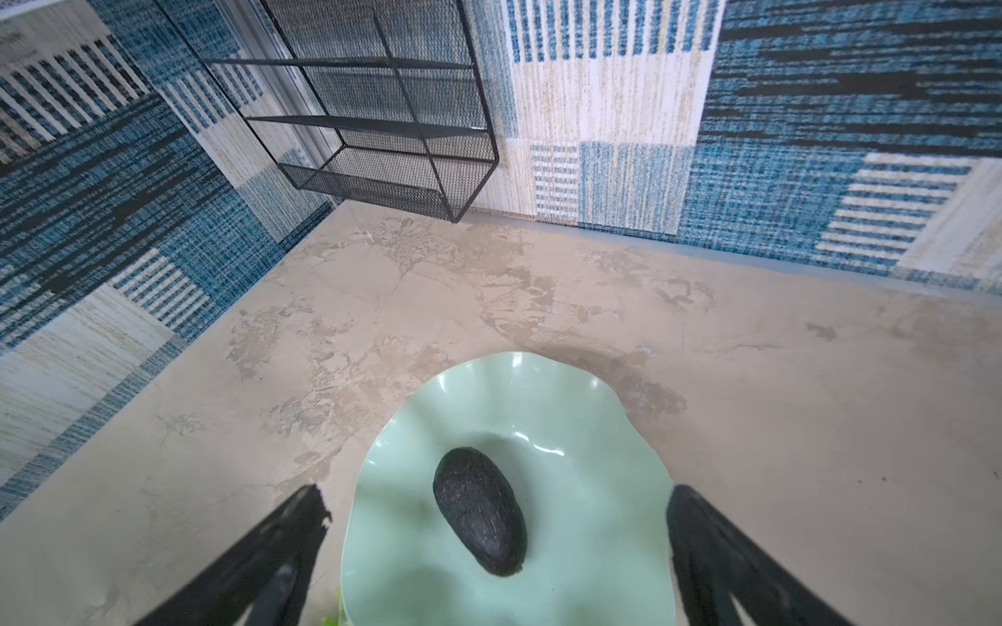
Out of the pale mint-green bowl and the avocado, which is closer in? Use a full sentence.
Looking at the pale mint-green bowl and the avocado, the camera sits closer to the avocado.

